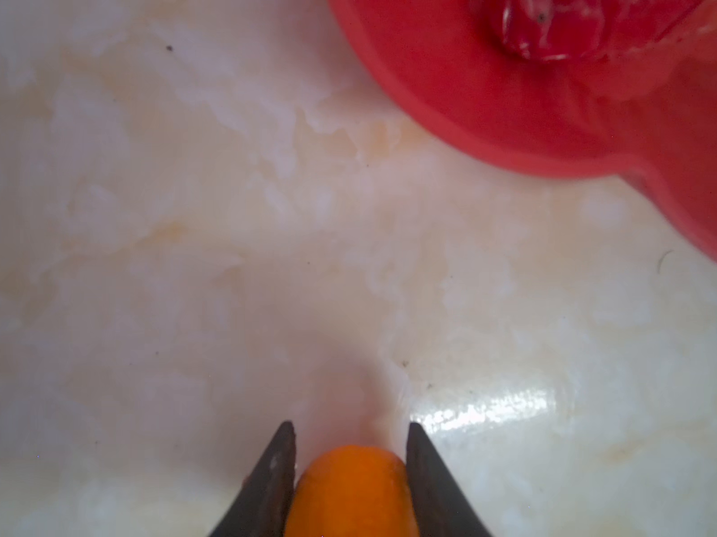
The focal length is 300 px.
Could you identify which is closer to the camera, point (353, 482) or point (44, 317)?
point (353, 482)

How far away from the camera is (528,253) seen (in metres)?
0.111

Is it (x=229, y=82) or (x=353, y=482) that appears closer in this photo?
(x=353, y=482)

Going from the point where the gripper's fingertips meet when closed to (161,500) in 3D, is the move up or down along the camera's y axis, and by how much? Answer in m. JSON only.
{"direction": "down", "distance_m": 0.027}

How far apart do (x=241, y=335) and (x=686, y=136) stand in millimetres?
155

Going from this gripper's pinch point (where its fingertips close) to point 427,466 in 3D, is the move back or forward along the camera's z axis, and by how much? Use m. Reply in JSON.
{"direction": "back", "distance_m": 0.020}

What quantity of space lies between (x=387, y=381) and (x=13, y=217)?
0.139m

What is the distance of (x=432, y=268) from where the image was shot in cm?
10.9

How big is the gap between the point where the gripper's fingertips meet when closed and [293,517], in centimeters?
2.4

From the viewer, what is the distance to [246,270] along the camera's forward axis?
0.342ft

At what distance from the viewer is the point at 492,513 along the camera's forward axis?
0.114 meters

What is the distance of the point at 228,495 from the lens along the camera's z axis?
10.7cm

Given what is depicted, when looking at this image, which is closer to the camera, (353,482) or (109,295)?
(353,482)

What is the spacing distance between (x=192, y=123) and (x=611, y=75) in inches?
5.76

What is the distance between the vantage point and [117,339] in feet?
0.335

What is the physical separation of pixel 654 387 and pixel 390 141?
13.1 centimetres

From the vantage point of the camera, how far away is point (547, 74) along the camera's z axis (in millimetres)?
101

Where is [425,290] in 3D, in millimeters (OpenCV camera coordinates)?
(24, 7, 109)

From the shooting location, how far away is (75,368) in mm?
102

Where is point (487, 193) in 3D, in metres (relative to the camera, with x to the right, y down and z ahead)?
(0.046, -0.025, 0.109)

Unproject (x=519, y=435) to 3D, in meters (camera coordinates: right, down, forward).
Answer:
(0.060, 0.058, 0.114)

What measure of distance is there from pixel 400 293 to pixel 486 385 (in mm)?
45

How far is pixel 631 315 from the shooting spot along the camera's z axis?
115mm

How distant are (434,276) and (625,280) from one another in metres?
0.071

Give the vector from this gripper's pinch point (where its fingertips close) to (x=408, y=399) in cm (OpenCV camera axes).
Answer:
(2.2, -0.6, 1.6)
